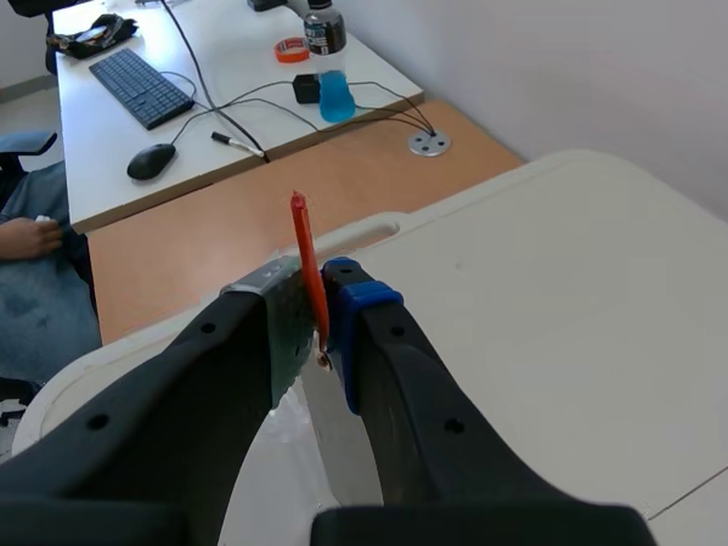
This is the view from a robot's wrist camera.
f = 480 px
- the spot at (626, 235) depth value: 0.382m
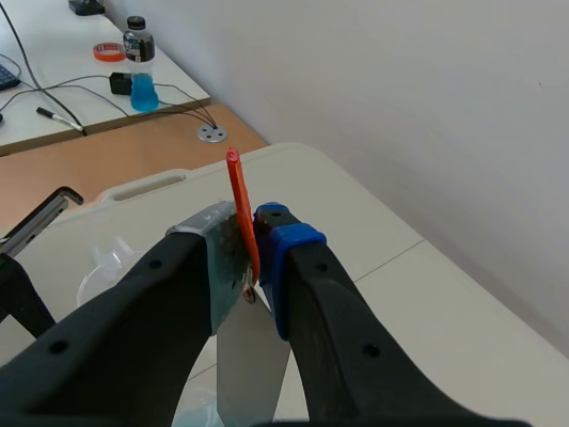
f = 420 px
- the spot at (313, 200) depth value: 0.601m
